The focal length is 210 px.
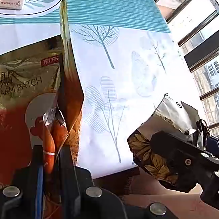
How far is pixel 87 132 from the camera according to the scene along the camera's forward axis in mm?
261

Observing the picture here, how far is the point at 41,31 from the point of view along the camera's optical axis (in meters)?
0.28

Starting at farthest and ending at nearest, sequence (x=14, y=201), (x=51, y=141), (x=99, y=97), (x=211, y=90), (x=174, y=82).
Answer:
(x=211, y=90) → (x=174, y=82) → (x=99, y=97) → (x=51, y=141) → (x=14, y=201)

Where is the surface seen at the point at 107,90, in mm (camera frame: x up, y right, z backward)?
(27, -2, -298)

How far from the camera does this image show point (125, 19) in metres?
0.38

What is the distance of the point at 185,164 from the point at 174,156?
0.036 feet

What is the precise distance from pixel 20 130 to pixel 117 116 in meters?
0.19

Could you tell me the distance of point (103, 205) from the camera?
7.0 centimetres

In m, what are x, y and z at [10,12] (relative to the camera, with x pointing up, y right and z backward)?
(0.146, -0.140, -0.258)

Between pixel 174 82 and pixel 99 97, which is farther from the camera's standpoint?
pixel 174 82

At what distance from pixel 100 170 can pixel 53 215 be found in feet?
0.51

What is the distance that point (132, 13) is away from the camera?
0.40 meters

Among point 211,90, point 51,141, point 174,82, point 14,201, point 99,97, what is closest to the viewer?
point 14,201

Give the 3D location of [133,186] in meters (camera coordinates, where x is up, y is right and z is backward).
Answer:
(-0.350, 0.127, -0.918)

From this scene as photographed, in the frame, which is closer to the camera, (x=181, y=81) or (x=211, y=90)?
(x=181, y=81)

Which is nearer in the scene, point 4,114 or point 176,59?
point 4,114

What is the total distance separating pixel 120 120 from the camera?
0.29m

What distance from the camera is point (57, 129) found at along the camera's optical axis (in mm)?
109

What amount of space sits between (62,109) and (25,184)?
0.05 m

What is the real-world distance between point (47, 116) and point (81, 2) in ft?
0.99

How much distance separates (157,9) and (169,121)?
0.39 metres

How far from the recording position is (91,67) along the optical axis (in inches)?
11.68

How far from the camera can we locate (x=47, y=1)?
0.985 ft
